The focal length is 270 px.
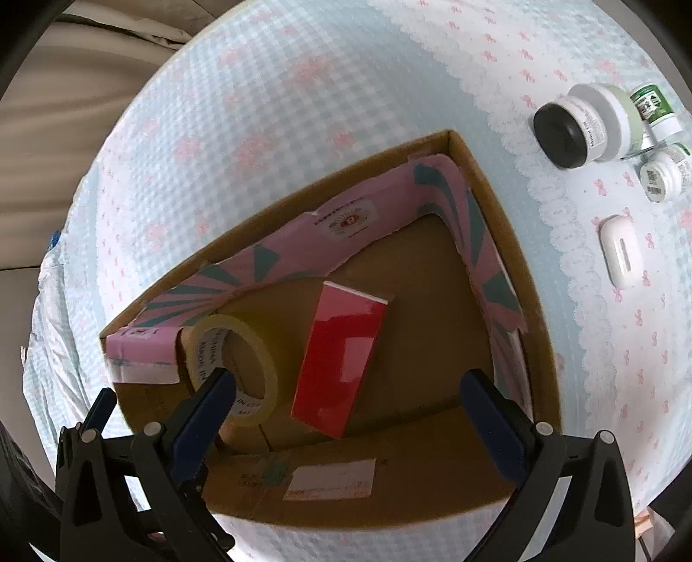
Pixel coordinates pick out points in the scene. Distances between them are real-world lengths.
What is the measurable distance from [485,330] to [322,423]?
0.14 metres

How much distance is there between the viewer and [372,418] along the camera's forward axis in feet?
0.66

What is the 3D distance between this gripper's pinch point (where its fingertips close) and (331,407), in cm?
6.6

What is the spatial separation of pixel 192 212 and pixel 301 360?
0.20 meters

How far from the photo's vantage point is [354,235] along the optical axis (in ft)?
0.54

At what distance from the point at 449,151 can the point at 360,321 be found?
112 mm

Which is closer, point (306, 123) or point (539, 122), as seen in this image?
point (539, 122)

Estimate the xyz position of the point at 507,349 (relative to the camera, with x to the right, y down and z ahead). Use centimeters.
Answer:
(8.2, 2.8, 11.6)

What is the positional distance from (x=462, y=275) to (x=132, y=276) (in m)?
0.42

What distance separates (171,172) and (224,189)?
12.1 cm

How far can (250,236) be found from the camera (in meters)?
0.12

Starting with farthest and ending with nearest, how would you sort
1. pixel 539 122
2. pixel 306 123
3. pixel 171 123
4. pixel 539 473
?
pixel 171 123
pixel 306 123
pixel 539 122
pixel 539 473

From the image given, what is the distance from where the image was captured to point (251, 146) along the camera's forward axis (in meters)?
0.23

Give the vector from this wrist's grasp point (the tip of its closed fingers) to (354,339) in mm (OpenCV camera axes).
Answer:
(3, -7, 39)

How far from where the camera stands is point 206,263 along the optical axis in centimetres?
13.4

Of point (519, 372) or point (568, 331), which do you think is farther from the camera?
point (568, 331)

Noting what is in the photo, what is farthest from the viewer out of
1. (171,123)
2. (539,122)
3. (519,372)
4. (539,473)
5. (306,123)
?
(171,123)

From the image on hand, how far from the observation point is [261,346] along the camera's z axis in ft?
0.60

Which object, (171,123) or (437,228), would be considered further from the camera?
(171,123)

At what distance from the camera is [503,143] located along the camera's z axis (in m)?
0.16

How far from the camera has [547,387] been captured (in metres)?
0.09

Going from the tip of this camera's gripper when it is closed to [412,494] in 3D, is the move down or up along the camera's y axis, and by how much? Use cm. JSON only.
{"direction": "down", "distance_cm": 7.8}

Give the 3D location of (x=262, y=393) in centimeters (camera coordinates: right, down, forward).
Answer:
(-8.1, 9.5, 23.0)

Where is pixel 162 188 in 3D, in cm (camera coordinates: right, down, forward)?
(-24.9, -14.2, 27.0)

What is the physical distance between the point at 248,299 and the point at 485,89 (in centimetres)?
29.2

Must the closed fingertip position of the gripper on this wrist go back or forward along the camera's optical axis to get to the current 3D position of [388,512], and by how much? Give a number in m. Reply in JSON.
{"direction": "back", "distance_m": 0.021}

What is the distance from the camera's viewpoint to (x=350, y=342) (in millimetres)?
170
